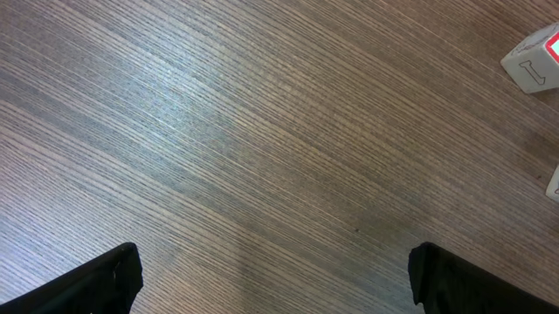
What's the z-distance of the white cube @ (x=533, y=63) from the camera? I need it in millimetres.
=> 175
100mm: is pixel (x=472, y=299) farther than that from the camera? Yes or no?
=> no
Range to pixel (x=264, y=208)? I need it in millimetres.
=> 191
